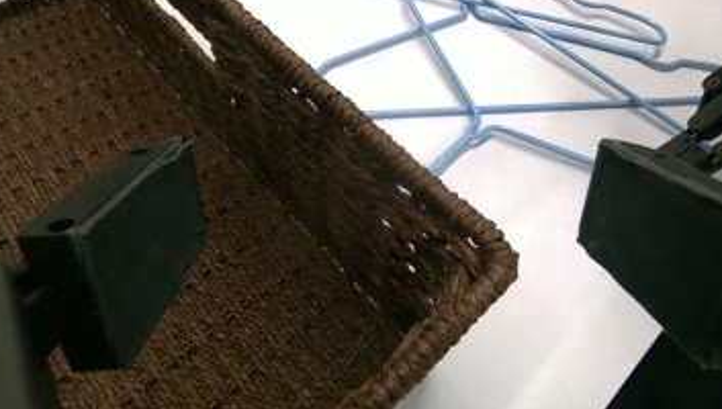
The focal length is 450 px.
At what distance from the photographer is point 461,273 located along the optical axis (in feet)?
0.383

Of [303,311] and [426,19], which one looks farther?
[426,19]

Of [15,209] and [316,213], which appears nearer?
[316,213]

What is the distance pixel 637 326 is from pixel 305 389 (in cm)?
17.3

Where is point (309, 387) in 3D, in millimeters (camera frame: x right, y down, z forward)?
(-23, 82, 199)

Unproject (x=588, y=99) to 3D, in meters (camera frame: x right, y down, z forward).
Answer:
(0.164, -0.076, 0.315)

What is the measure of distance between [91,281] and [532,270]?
0.224m

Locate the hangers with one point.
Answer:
[477,109]

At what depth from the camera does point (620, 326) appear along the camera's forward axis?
229 mm

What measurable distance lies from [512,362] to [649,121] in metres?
0.210

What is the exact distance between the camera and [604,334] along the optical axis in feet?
0.742

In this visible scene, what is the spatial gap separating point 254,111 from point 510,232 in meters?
0.156

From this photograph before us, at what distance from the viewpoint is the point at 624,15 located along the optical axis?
14.50 inches

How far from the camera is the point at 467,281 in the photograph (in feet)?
0.374

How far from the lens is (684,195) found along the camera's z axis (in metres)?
0.069

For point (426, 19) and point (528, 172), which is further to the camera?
point (426, 19)

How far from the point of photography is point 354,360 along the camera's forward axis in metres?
0.208

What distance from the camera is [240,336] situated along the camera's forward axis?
0.686ft
